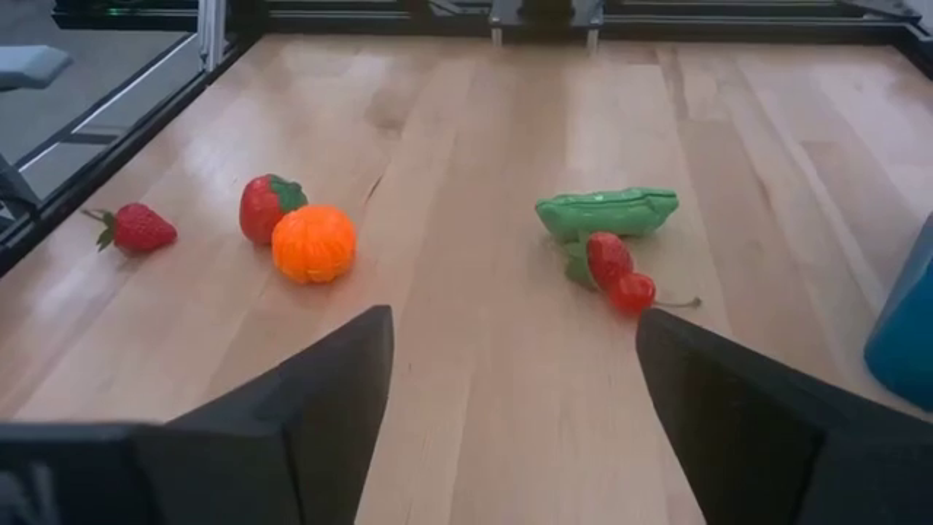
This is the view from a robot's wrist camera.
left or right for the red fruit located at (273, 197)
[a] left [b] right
a
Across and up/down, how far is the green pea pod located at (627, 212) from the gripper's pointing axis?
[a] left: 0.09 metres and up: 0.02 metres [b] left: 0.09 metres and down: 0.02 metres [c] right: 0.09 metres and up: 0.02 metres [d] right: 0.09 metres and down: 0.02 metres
d
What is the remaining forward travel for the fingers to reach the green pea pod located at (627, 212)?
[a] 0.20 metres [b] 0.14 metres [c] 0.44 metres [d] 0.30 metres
a
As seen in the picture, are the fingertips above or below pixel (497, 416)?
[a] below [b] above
b
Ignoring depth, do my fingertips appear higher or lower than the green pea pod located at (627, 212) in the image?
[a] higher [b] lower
b
